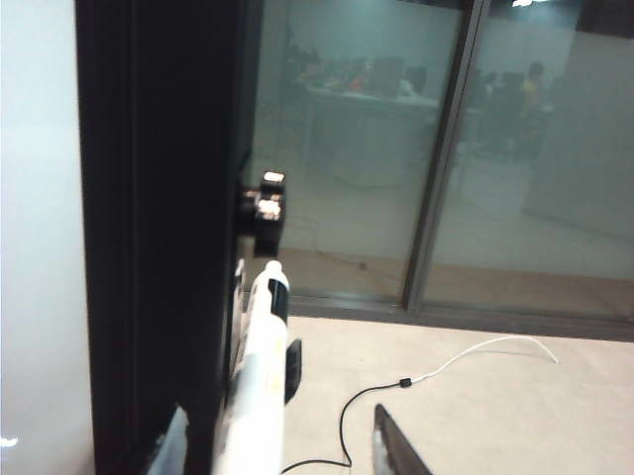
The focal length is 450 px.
Q: How far forward, along the gripper's axis, is the black knob at 263,205 from the tips of the jaws? Reply in plain English.
A: Still 31 mm.
Q: Relative to the gripper, how far over to the left or right is the black knob at 263,205? Reply in plain English.
A: For the black knob at 263,205: 6 mm to the left.
Q: As the gripper's camera sees it, which way, up or down, to aim at the black knob at 263,205? Reply in plain English.
A: The answer is up.
